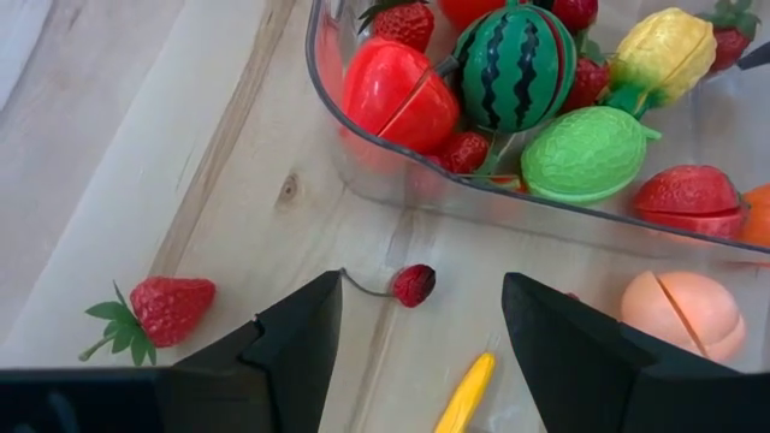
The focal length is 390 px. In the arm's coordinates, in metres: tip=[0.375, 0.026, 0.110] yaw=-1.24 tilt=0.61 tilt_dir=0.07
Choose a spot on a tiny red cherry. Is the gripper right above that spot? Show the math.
Tiny red cherry: pixel (413, 285)
Where the gripper would land: (374, 301)
Offset right in the picture ≈ 0.017 m
Offset up in the picture ≈ 0.007 m
Picture right, in the arm's axes = (cos(yaw), sin(yaw)) = (cos(-1.24), sin(-1.24)) = (0.325, -0.946)
Picture up, in the arm's axes = (-sin(yaw), cos(yaw)) = (0.946, 0.325)
Move = offset right × picture right + offset up × picture up = 0.017 × (0.325, -0.946) + 0.007 × (0.946, 0.325) = (0.012, -0.014) m
New position = tip + move = (0.375, 0.026) + (0.012, -0.014) = (0.387, 0.012) m
Length of the move = √(0.012² + (-0.014)²) = 0.018 m
Lined up (within 0.02 m)? 0.018 < 0.02, so yes
